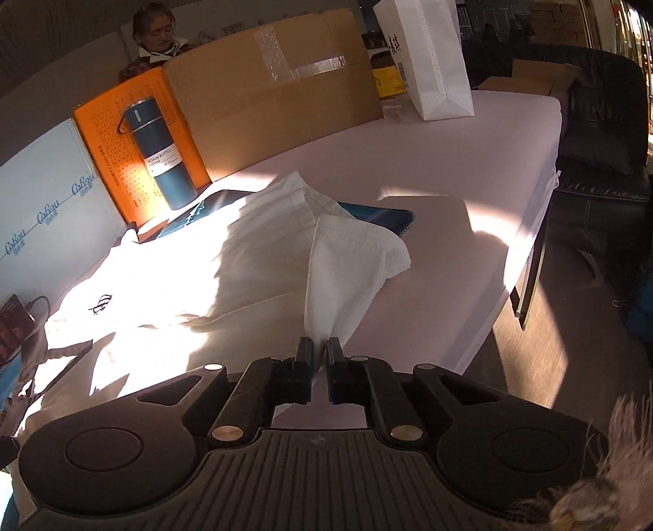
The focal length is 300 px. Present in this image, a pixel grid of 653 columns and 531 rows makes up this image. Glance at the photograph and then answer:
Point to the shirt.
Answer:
(343, 261)

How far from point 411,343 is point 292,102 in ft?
1.796

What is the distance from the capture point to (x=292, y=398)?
9.4 centimetres

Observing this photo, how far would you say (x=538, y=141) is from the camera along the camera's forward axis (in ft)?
1.090

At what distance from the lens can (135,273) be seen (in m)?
0.334

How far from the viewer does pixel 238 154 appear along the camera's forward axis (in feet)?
1.863

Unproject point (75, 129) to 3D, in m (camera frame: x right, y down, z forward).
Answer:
(-0.439, -0.260, 0.384)

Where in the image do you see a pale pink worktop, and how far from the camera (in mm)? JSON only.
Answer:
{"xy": [469, 163], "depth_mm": 318}

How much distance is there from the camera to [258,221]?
1.074 ft

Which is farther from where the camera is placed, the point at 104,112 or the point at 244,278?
the point at 104,112

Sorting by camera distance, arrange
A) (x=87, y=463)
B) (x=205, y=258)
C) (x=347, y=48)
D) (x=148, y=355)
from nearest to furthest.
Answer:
(x=87, y=463), (x=148, y=355), (x=205, y=258), (x=347, y=48)

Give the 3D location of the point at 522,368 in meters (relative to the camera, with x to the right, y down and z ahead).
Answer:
(0.653, 0.306, 0.760)

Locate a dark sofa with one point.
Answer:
[603,135]

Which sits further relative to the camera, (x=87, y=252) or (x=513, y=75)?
(x=513, y=75)

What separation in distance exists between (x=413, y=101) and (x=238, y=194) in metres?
0.394

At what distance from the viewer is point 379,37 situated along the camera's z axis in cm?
310.6

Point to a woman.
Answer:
[157, 30]

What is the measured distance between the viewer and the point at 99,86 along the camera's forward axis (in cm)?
251.0

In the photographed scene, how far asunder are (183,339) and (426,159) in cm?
34.5

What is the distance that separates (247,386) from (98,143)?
0.585 m

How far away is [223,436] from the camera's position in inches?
2.18
